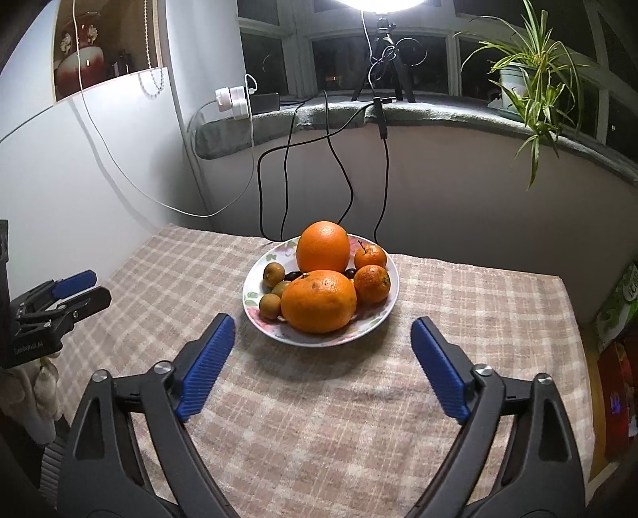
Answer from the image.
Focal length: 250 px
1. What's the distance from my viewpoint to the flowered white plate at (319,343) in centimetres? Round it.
21cm
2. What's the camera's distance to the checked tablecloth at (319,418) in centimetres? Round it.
18cm
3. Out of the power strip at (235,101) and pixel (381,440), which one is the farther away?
the power strip at (235,101)
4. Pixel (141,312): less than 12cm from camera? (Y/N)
N
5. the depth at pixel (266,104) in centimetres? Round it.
42cm
